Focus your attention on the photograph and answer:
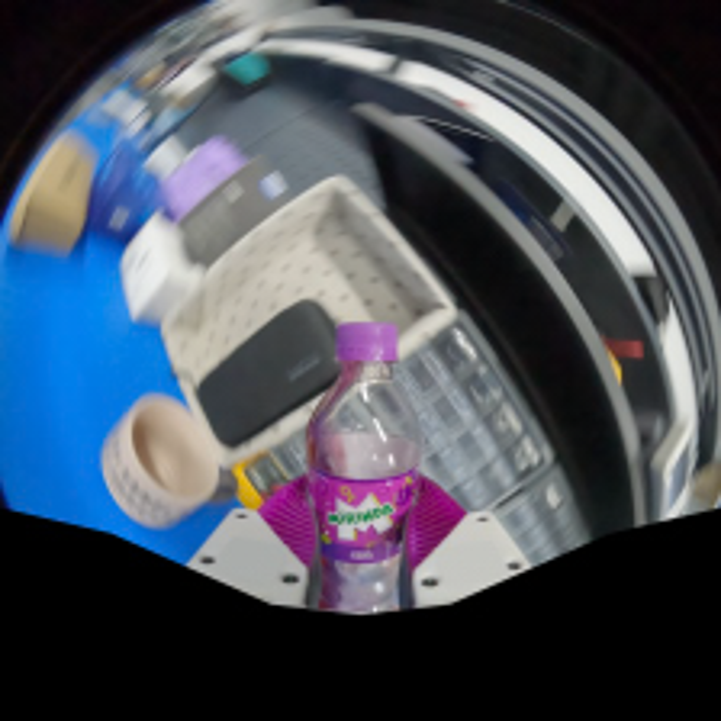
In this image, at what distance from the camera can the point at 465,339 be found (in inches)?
14.34

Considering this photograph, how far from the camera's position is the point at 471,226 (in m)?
0.308

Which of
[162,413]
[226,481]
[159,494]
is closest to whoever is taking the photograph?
[159,494]

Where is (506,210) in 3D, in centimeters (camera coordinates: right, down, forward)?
(15.3, -15.7, 23.7)

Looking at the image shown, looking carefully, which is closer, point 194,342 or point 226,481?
point 226,481

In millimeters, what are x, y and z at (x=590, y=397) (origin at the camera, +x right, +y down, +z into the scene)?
(276, 46, 252)

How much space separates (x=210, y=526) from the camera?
235 mm

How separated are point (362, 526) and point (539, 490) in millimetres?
368

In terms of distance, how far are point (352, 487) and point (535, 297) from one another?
290mm

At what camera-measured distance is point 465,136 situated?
0.317m

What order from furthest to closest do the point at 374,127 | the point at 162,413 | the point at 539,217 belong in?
1. the point at 539,217
2. the point at 374,127
3. the point at 162,413

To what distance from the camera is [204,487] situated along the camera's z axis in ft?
0.611

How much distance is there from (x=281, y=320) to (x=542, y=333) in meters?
0.325

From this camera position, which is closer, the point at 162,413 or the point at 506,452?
the point at 162,413

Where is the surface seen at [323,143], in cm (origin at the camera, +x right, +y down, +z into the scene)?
(-11.0, -62.3, 62.7)

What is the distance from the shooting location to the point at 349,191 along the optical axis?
0.317 metres

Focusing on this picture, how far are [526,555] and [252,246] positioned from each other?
2.140 feet

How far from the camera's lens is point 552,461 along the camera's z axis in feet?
1.063

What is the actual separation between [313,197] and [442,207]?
178 mm

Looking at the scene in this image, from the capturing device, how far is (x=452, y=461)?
361mm

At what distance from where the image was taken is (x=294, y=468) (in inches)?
15.47

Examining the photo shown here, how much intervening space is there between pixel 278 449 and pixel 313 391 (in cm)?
15.7

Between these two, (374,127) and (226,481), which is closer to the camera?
(226,481)
